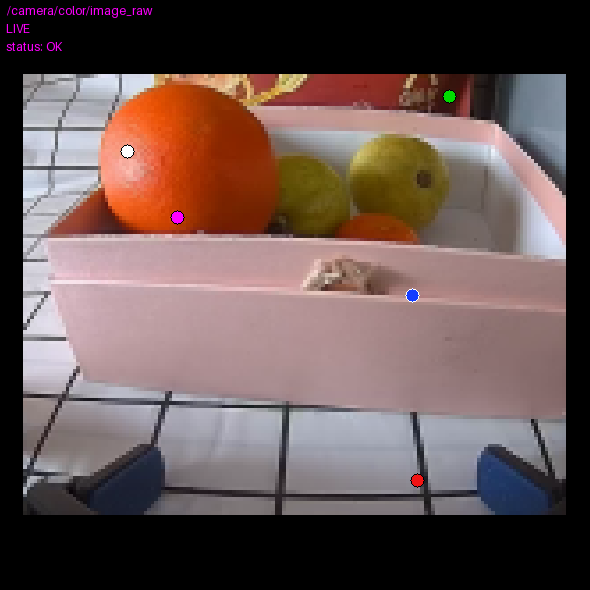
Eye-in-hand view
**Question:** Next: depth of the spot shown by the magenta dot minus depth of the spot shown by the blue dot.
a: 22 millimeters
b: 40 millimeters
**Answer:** a: 22 millimeters

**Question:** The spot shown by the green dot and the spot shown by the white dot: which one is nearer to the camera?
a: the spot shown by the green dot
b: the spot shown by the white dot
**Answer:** b: the spot shown by the white dot

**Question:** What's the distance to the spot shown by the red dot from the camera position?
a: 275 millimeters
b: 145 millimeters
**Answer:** b: 145 millimeters

